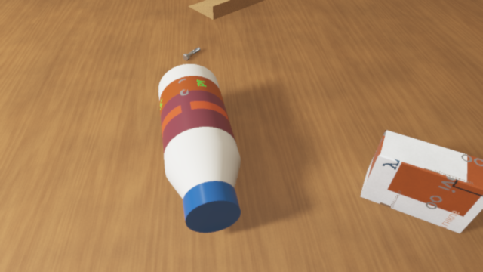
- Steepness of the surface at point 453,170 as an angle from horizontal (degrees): 0
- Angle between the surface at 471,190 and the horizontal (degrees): 89
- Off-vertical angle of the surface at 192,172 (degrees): 55
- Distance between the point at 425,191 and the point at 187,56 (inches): 9.3
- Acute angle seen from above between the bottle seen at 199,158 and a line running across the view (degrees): 77
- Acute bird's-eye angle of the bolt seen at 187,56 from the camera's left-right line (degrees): 55
